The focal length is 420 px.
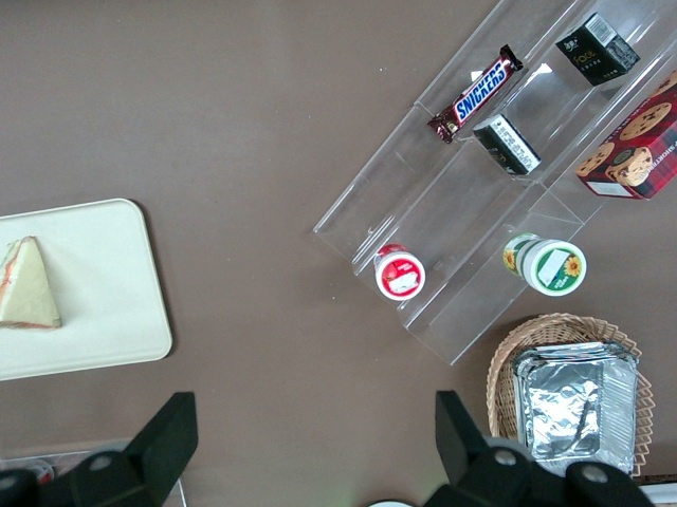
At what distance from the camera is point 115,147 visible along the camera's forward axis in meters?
0.589

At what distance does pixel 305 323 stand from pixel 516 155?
1.215 ft

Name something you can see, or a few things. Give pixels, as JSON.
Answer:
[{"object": "sandwich", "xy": [29, 285]}]

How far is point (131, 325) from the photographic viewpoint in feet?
2.089

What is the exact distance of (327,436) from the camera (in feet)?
2.173

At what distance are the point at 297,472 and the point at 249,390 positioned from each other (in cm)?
15.9

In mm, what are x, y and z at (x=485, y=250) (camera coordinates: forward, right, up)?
(592, 197, -1)

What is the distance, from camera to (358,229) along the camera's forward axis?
0.603 meters

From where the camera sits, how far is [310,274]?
61.6 centimetres

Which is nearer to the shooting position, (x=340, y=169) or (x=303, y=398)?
(x=340, y=169)

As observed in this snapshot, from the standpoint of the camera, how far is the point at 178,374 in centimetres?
65.0

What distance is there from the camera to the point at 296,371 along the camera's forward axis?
2.111 feet

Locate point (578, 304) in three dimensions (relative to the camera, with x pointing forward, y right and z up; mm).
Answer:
(619, 342, -80)

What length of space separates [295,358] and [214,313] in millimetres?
141

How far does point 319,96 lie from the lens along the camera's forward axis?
569 millimetres

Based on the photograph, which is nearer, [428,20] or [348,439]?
[428,20]

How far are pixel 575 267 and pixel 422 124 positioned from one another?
0.929 ft
